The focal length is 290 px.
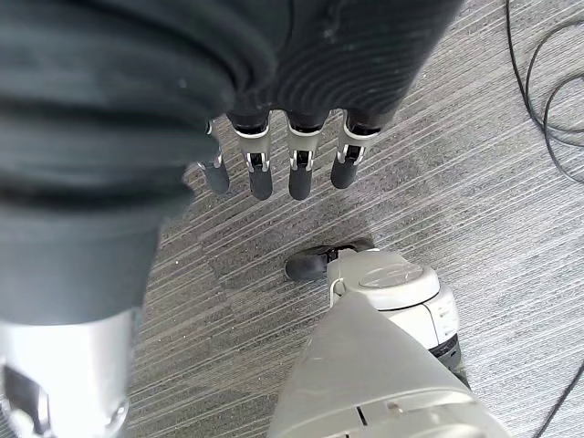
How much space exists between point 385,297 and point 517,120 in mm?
517

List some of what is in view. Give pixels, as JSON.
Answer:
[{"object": "floor", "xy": [512, 182]}]

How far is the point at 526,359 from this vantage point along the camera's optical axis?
0.54 metres

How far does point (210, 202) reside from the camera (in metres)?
0.64

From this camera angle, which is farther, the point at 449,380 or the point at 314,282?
the point at 314,282

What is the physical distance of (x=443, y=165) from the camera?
54.7cm

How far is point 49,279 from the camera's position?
0.174 ft

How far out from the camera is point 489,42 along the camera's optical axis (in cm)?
51.6

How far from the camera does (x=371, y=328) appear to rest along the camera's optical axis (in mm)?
160

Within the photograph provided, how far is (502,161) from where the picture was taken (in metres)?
0.53

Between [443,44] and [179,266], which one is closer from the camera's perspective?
[443,44]

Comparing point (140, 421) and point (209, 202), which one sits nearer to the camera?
point (209, 202)

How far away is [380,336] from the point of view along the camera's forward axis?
0.15 m

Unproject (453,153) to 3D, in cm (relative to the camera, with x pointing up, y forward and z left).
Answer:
(15.1, 54.3, -32.7)

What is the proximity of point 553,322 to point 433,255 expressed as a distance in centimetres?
24.2

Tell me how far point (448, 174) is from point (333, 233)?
0.787ft

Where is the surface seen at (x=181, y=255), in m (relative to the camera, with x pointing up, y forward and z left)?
(-0.051, 0.662, 0.225)

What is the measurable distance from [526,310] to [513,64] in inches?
17.73
